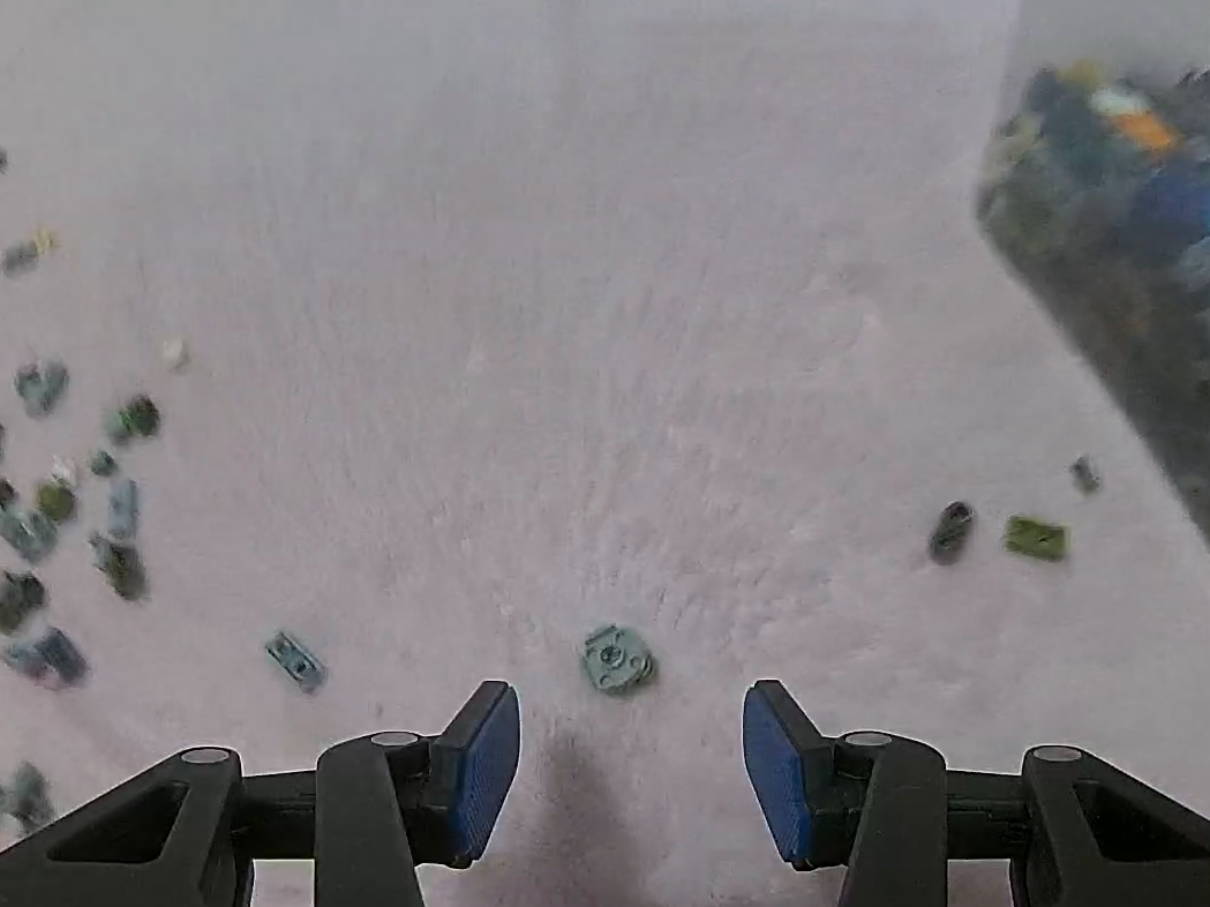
- Hey, how wide's the grey brick?
Options: 1.4in | 0.7in
- 0.7in
- what is distance between the bed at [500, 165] and the grey brick at [618, 659]
Options: 6.9in | 12.8in
- 6.9in
- ok so the bed and the grey brick, which one is further away from the camera in this shot
Options: the bed | the grey brick
- the bed
